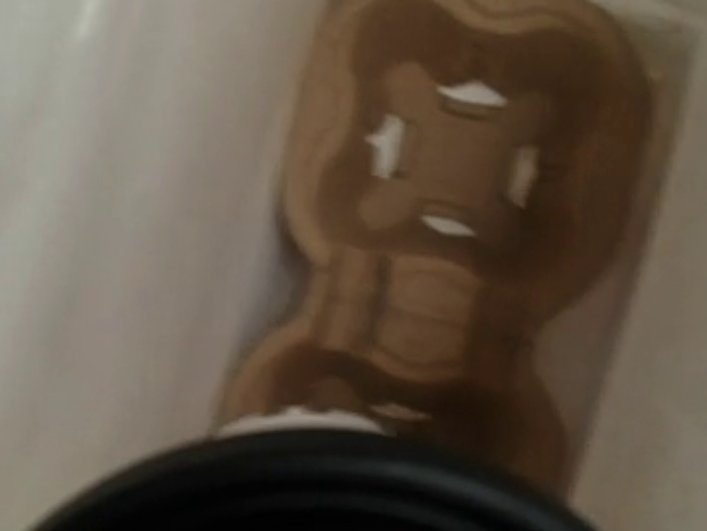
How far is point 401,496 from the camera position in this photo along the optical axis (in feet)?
0.30

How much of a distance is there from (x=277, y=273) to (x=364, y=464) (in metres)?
0.25

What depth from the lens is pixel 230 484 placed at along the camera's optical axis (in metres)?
0.09

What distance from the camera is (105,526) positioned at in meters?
0.09

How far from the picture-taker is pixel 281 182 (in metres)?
0.34

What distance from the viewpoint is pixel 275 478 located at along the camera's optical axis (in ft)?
0.30

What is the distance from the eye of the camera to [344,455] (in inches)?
3.61

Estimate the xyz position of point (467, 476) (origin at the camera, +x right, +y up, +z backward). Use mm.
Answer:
(11, -20, -93)

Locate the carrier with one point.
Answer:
(461, 200)

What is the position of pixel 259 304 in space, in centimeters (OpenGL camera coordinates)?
(-3.2, -1.3, -33.9)

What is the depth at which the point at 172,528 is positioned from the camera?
0.295 ft

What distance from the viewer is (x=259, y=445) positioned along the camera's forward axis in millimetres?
92
